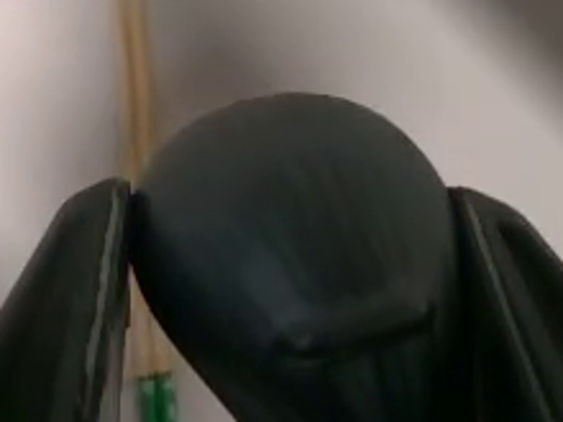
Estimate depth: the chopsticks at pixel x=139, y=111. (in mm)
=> 321 millimeters
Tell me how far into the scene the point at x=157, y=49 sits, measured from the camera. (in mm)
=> 330 millimeters
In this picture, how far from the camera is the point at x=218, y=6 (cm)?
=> 34.0 centimeters
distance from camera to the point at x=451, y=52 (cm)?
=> 36.3 centimeters
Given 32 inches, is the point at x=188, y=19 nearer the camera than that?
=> yes
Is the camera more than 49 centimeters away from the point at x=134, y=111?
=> no
